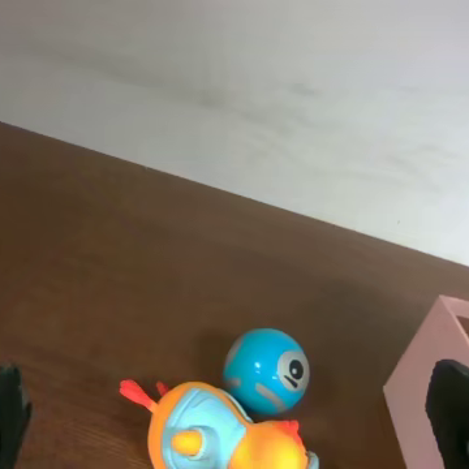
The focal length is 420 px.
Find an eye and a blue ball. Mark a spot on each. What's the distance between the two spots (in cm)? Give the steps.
Eye: at (292, 364), depth ≈ 27.9 cm
Blue ball: at (266, 364), depth ≈ 27.6 cm
Difference in the image plane ≈ 1.7 cm
Depth difference = 27.9 - 27.6 = 0.3 cm
Total distance = √(difference in the image plane² + depth difference²) = √(1.7² + 0.3²) = 1.7 cm
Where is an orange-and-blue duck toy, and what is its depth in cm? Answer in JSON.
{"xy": [206, 437], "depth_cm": 22.2}
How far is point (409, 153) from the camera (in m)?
0.562
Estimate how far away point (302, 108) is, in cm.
56.6
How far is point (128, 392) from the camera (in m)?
0.249
